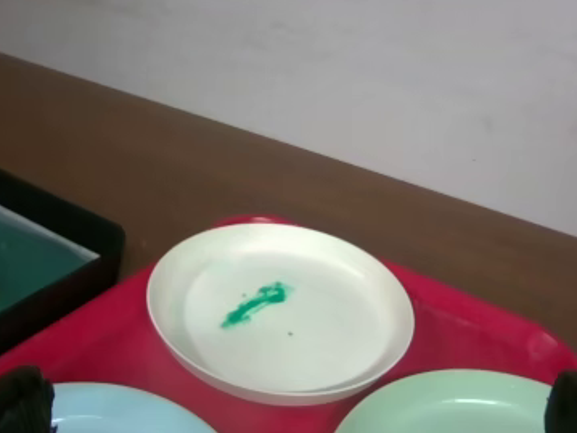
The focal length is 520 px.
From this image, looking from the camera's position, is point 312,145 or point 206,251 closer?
point 206,251

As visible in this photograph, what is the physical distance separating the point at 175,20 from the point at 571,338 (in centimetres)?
60.3

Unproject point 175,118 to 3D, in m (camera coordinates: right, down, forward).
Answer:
(-0.155, -0.136, 0.722)

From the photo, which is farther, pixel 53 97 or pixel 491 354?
pixel 53 97

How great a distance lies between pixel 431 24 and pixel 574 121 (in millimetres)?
184

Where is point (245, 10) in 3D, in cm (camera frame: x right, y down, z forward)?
(-5.5, -26.2, 65.7)

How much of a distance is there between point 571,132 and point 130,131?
1.692ft

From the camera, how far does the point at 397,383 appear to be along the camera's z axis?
1.041ft

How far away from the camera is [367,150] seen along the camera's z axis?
658mm

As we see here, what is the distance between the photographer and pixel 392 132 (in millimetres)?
633

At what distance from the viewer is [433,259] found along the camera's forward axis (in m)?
0.50

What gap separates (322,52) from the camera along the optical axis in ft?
2.08

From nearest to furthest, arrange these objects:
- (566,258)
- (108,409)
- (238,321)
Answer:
(108,409) → (238,321) → (566,258)

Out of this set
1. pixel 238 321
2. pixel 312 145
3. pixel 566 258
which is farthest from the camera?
pixel 312 145

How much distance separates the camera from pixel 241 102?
2.333 feet

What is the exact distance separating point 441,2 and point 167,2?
0.36m

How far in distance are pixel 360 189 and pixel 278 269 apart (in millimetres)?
220

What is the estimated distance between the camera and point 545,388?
0.32 metres

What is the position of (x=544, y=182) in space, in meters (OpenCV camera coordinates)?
(0.287, -0.038, 0.579)

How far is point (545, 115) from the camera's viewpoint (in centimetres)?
55.1

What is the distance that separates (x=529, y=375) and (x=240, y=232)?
0.25 metres

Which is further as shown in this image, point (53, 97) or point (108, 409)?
point (53, 97)

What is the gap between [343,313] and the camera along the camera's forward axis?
15.55 inches
